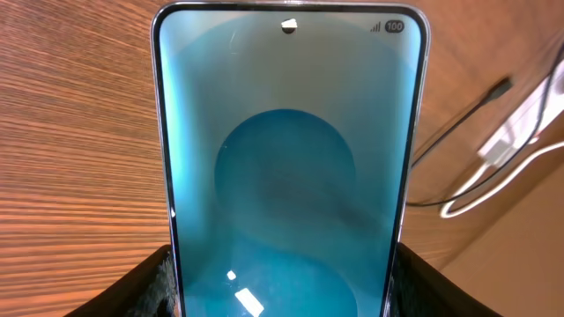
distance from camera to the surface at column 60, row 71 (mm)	119
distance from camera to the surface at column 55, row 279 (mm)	189
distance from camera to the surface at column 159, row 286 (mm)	77
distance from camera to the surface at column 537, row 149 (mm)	468
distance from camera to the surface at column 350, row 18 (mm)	71
